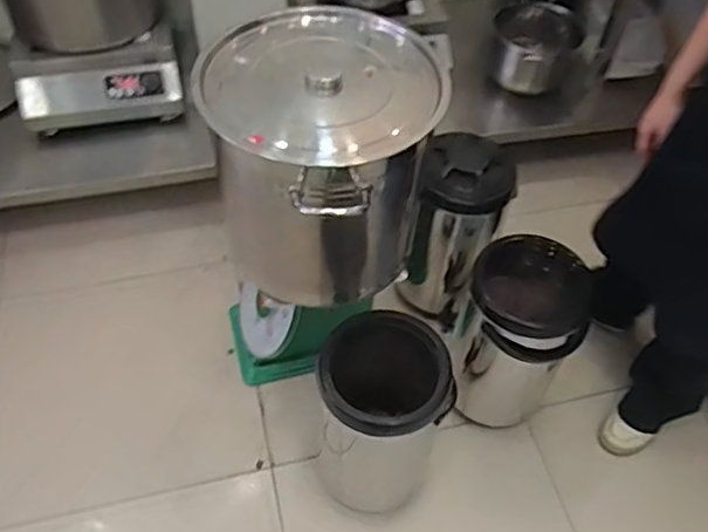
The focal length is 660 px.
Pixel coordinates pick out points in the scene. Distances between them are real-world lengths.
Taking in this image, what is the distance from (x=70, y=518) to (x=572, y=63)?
5.743 feet

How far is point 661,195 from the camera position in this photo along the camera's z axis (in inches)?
45.71

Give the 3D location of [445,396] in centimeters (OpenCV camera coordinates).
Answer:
(15.4, 21.9, 110.1)

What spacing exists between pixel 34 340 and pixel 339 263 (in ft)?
2.84

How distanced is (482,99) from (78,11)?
1146 mm

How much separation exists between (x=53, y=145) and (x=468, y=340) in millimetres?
1213

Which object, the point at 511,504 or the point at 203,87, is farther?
the point at 511,504

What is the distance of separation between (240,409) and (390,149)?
0.77 meters

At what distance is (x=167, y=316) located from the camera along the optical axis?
1.64 metres

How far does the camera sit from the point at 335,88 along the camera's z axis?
1092 mm

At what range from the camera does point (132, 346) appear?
1607mm

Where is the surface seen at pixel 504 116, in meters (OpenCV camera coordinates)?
(0.461, -0.454, 2.020)

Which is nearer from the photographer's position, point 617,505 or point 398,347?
point 398,347

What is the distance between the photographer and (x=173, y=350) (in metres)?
1.58

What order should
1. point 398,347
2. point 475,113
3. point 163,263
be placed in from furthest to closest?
point 475,113 > point 163,263 > point 398,347

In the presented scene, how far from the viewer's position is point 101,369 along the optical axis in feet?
5.17

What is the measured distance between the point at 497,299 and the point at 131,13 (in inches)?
46.59

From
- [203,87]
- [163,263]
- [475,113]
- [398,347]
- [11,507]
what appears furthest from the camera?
[475,113]

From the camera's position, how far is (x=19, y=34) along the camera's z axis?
5.720 ft

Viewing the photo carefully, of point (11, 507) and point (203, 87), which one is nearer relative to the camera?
point (203, 87)

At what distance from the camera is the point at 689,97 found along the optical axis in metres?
1.06

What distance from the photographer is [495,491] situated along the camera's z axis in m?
1.43

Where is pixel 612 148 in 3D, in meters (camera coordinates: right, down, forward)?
(0.798, -0.362, 2.033)
